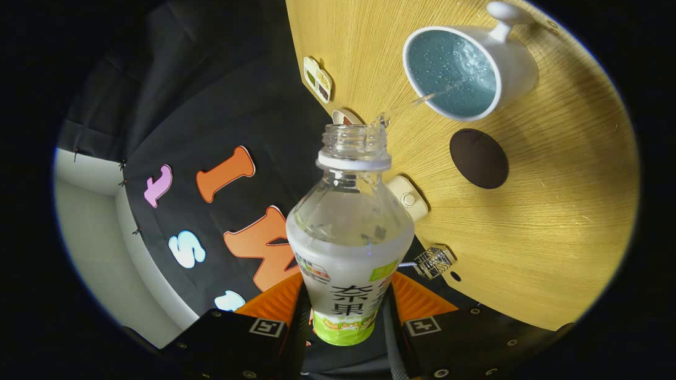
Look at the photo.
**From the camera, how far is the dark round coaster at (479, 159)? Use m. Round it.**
0.25 m.

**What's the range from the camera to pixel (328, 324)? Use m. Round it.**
0.12 m.

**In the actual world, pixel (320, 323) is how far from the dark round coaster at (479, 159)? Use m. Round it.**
0.32 m.

